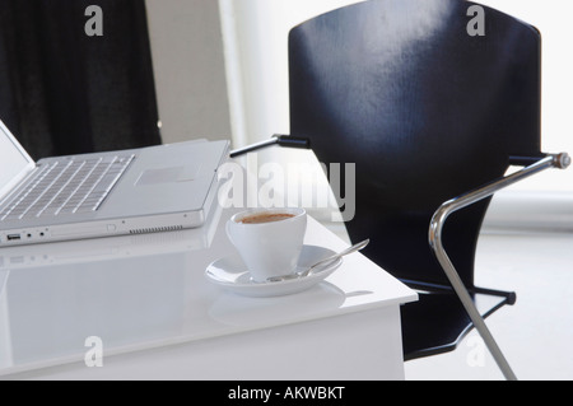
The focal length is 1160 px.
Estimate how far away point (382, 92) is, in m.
2.072
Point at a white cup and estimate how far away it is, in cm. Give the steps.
Position in the image: (269, 241)
Edges: (233, 245), (303, 238)
Size in pixels = √((303 - 233)² + (245 - 238)²) = 70 px
True size ≈ 7.7 cm
Depth = focal length · true size / size in pixels = 1160 · 7.7 / 70 = 127.6 cm
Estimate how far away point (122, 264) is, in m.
1.380
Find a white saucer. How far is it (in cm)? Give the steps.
Position in the image: (251, 288)
Edges: (210, 280), (341, 262)
Size in pixels = √((341 - 210)² + (280 - 262)²) = 132 px
True size ≈ 14.7 cm
Depth = focal length · true size / size in pixels = 1160 · 14.7 / 132 = 129.2 cm
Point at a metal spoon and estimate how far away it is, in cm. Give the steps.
Position in the image: (320, 262)
Edges: (270, 281), (369, 241)
Size in pixels = √((369 - 270)² + (281 - 241)²) = 107 px
True size ≈ 11.8 cm
Depth = focal length · true size / size in pixels = 1160 · 11.8 / 107 = 127.9 cm
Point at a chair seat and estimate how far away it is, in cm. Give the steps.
Position in the image: (442, 321)
Edges: (403, 339), (513, 293)
Size in pixels = √((513 - 403)² + (339 - 293)²) = 119 px
True size ≈ 19.0 cm
Depth = focal length · true size / size in pixels = 1160 · 19.0 / 119 = 185.2 cm
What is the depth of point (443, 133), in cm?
199.1
